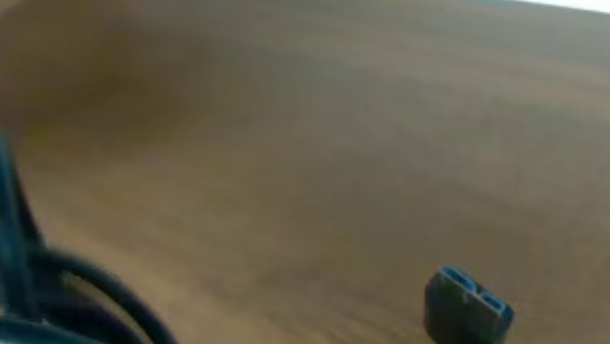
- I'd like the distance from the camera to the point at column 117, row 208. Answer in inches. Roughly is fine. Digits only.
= 24
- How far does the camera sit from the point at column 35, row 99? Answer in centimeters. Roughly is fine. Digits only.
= 81
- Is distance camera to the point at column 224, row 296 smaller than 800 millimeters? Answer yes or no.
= Yes.
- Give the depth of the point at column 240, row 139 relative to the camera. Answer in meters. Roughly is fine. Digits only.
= 0.64
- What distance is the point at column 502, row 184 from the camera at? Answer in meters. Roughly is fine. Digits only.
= 0.49
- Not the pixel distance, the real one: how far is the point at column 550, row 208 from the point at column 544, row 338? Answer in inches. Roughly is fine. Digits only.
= 4
